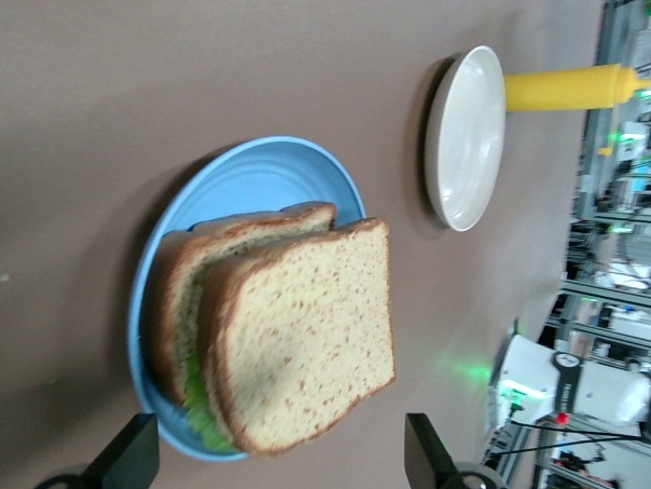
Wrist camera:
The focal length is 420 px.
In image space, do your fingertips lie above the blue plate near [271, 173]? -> no
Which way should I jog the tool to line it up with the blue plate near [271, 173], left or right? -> left
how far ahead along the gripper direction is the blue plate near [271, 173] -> 0.111 meters
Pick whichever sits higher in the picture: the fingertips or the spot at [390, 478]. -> the fingertips
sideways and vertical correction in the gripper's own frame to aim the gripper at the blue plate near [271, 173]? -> left: 0.014 meters, up: 0.110 meters
